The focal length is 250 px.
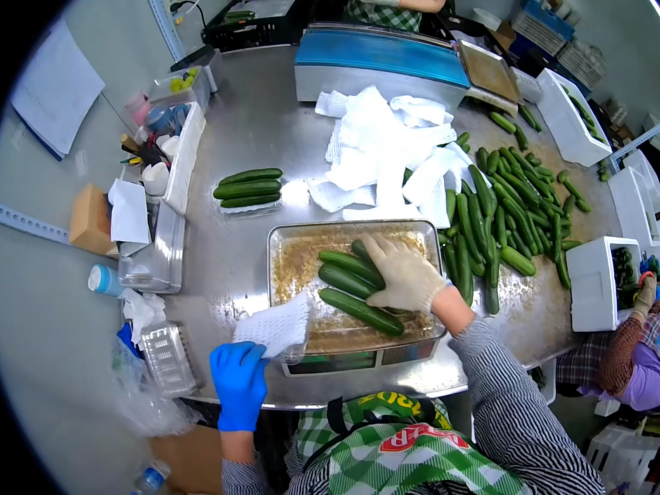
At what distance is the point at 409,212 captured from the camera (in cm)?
56.1

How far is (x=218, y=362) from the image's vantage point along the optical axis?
31.5cm

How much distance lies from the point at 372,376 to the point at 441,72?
2.697 ft

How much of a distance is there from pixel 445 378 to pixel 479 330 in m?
0.302

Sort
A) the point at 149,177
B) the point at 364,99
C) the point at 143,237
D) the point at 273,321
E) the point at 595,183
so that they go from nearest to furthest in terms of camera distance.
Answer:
the point at 273,321, the point at 143,237, the point at 149,177, the point at 364,99, the point at 595,183

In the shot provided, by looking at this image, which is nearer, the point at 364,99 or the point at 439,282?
the point at 439,282

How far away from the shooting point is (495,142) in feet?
2.305

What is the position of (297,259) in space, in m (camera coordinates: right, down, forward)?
(-0.060, 0.022, 0.472)

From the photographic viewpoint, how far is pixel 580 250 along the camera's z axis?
558 mm

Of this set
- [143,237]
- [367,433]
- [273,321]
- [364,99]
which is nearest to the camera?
[367,433]

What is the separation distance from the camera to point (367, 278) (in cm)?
43.0

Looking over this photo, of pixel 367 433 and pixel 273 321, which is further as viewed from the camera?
pixel 273 321

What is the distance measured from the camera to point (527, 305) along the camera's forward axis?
56.0 cm

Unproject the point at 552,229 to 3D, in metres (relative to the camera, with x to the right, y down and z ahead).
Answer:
(0.729, -0.063, 0.592)

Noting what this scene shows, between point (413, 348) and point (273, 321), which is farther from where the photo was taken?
point (413, 348)

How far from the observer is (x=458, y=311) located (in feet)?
1.037

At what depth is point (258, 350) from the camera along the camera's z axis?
33.7cm

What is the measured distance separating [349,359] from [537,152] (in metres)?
1.023

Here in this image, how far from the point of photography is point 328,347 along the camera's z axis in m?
0.427

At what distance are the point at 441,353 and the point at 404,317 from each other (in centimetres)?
20.6

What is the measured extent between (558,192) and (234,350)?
1180 millimetres

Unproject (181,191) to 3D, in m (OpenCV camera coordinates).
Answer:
(-0.398, -0.146, 0.578)

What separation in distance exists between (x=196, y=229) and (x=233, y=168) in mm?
193
